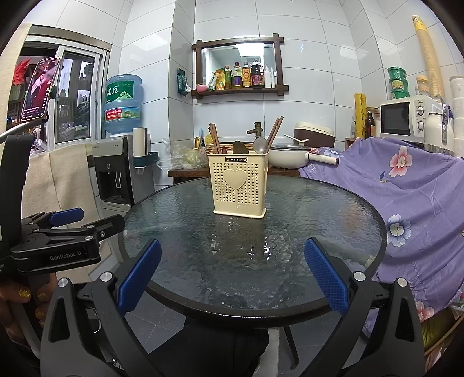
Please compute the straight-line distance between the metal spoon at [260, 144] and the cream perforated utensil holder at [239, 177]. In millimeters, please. Roughly 100 millimeters in a straight line.
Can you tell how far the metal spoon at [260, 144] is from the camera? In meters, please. I'd estimate 0.434 meters.
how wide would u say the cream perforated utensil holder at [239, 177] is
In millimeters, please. Just about 135 millimeters.
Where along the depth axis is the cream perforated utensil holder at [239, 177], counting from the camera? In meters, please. 0.420 meters, roughly.
